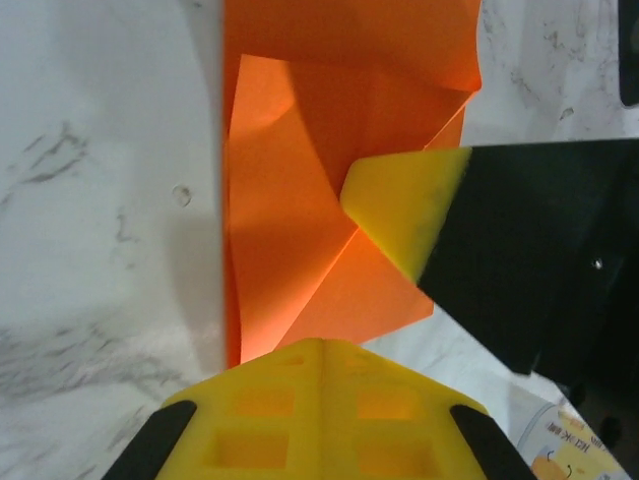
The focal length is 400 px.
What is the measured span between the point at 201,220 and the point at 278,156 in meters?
0.027

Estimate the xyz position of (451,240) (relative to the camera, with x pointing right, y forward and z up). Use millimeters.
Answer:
(31, 94, 0)

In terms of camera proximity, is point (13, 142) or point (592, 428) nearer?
point (13, 142)

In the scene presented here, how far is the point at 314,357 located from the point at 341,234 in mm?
55

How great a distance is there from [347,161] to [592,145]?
0.062m

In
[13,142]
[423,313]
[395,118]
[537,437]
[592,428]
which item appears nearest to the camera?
[13,142]

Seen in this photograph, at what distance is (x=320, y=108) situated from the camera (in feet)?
0.362

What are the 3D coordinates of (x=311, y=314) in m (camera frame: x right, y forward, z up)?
(-0.003, 0.130, -0.024)

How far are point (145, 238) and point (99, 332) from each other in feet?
0.079

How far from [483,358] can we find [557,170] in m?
0.162

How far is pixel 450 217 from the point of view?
3.69 inches

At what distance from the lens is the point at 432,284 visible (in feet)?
0.316

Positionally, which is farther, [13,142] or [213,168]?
[213,168]

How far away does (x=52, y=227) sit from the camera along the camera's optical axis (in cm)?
8.0

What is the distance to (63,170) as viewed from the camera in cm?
7.8

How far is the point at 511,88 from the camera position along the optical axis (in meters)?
0.167

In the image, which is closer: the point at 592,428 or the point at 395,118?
the point at 592,428

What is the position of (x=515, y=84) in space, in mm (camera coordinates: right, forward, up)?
(84, 168, 66)

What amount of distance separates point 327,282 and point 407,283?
43 millimetres

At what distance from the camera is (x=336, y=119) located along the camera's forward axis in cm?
11.5

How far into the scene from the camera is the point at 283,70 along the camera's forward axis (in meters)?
0.100

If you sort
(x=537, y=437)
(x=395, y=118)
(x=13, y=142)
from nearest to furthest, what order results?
(x=13, y=142) → (x=395, y=118) → (x=537, y=437)

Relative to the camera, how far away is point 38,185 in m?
0.076
